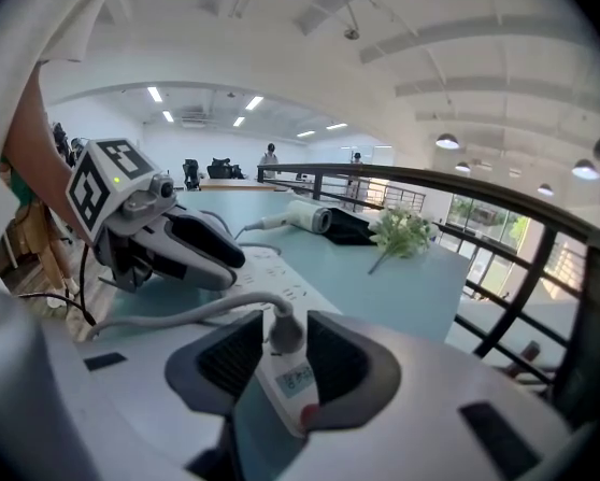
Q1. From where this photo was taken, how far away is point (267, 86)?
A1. 184.6 cm

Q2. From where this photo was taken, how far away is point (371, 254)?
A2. 35.3 cm

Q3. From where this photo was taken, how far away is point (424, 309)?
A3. 20.2 cm

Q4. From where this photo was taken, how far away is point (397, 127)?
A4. 360.8 cm

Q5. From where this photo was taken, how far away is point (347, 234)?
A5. 41.2 cm

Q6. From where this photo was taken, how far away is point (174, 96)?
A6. 289.0 cm

